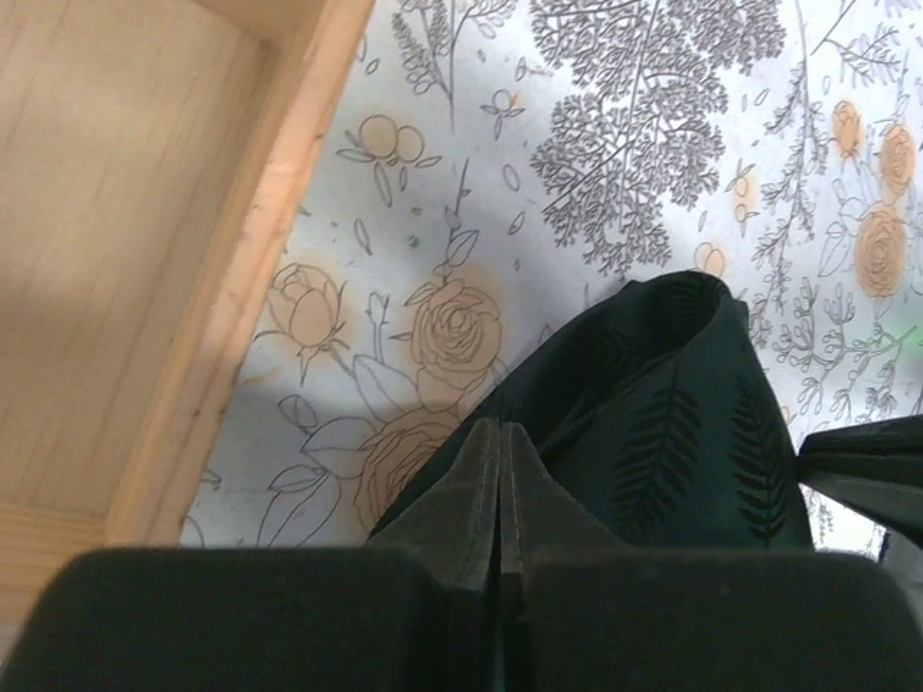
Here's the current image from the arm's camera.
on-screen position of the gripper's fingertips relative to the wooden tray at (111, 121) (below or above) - below
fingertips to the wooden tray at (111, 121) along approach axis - 1 inch
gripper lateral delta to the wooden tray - left: 3 inches
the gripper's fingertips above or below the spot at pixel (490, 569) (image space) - above
